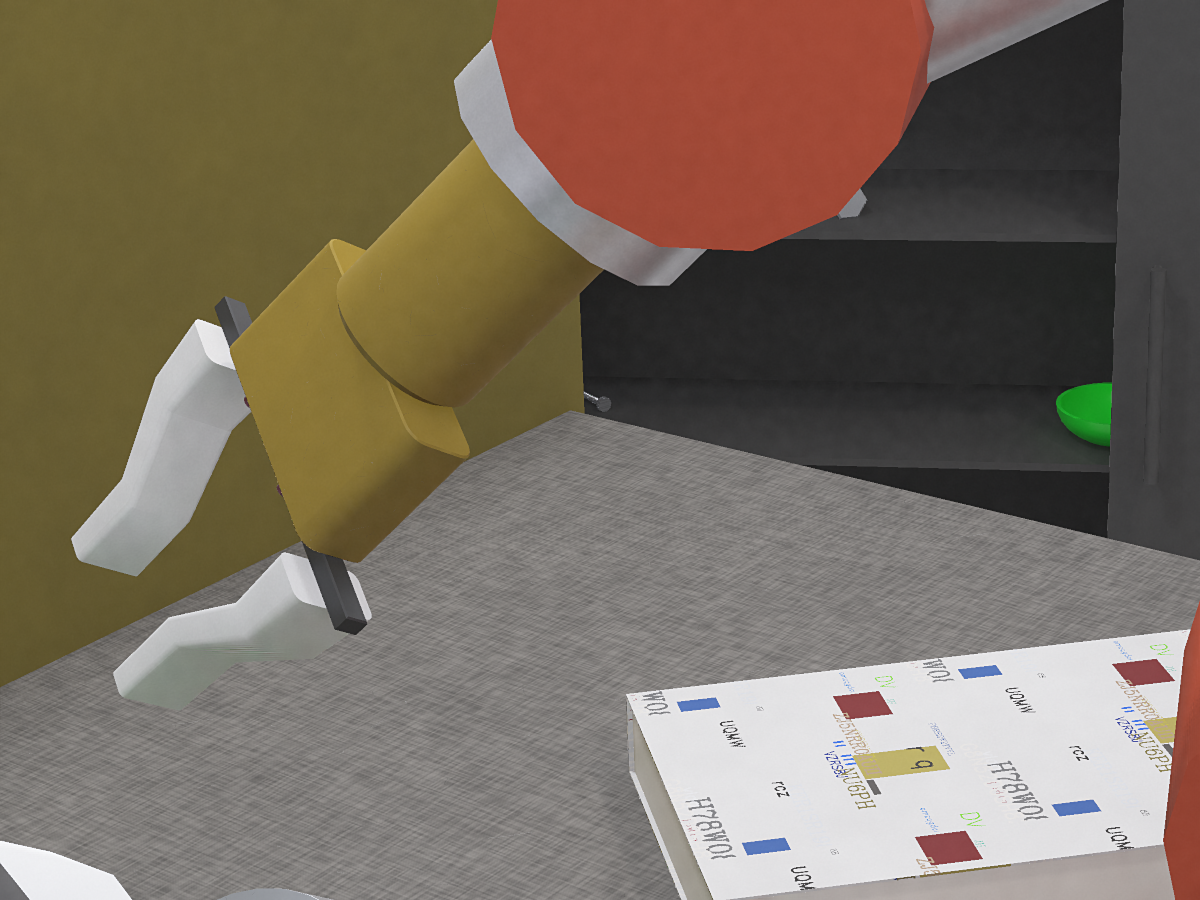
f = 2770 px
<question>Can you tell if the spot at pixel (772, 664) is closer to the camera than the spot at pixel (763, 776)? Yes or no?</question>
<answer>No.</answer>
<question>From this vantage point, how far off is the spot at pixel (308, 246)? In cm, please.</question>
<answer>128.9</answer>
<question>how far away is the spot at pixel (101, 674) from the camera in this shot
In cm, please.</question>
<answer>119.8</answer>
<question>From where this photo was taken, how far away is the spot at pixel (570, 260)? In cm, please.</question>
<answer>73.7</answer>
